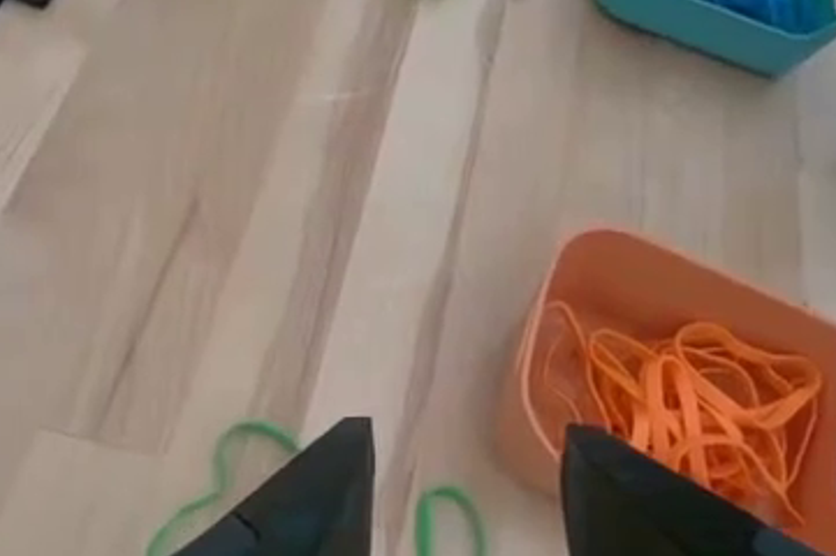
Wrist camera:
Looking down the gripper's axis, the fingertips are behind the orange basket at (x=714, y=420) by 174 millimetres.
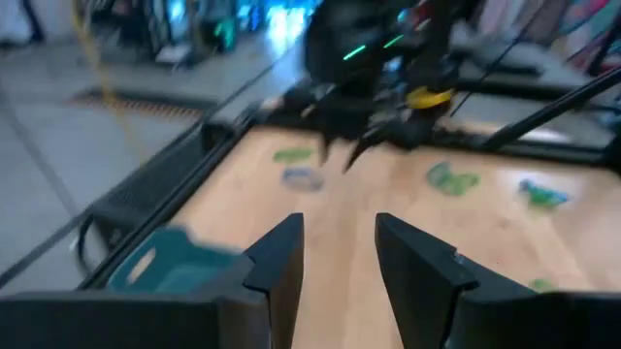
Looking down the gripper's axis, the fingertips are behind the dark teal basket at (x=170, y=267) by 194 millimetres.
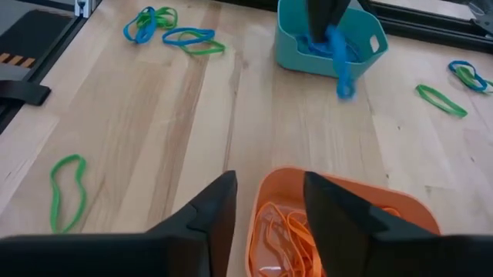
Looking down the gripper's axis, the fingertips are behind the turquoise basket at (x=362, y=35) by 323 millimetres.
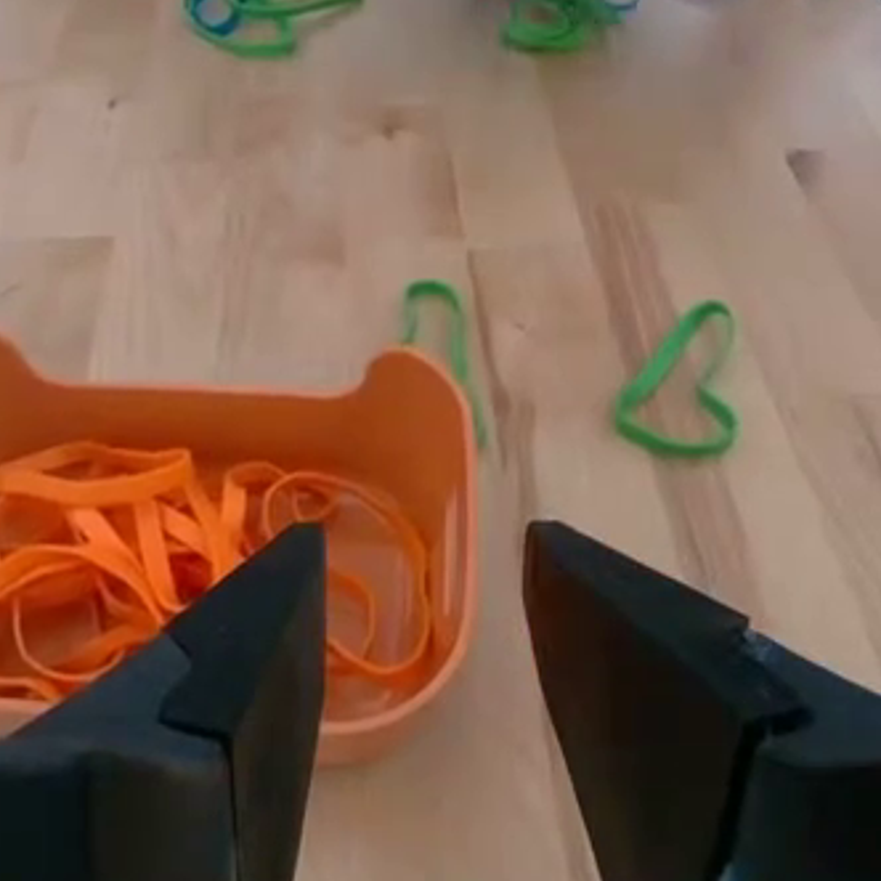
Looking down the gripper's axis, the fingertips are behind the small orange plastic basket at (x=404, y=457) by 129 millimetres.
